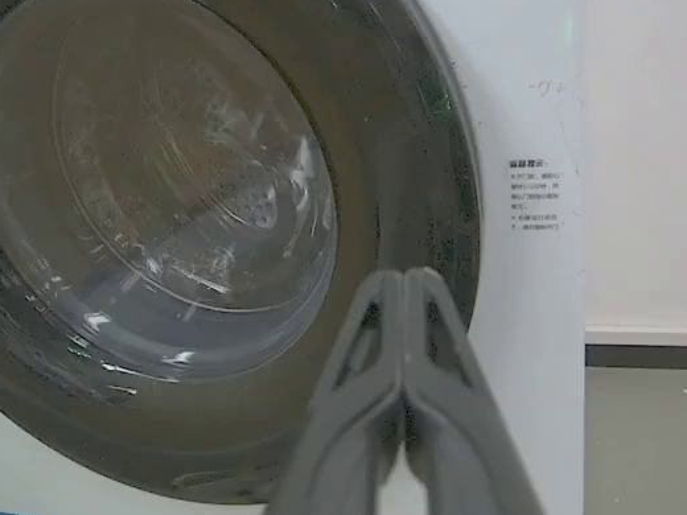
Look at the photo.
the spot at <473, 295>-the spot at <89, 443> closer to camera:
The spot at <473, 295>
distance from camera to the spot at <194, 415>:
51.6 centimeters
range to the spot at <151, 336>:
56.5 centimeters
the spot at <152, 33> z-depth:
44.8 centimeters
